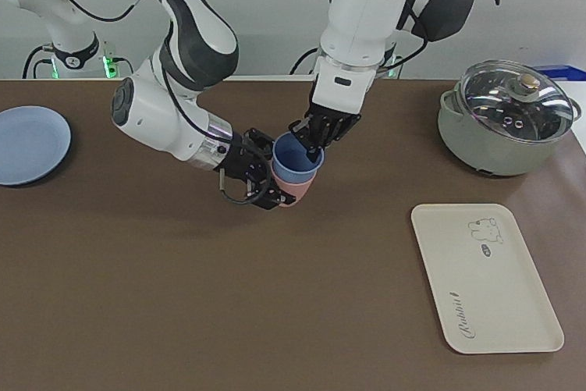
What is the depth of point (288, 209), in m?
1.020
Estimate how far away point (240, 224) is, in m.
0.996
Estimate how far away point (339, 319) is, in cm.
88.4
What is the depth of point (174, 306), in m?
0.895
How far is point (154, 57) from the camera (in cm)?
72.0
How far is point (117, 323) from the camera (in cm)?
87.5
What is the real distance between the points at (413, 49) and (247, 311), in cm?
155.1
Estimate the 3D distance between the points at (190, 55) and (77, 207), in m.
0.501
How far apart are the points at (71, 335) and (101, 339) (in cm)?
5.4
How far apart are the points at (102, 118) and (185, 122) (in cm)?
53.3
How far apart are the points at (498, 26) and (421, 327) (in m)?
1.551
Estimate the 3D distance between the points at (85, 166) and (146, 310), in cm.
36.8
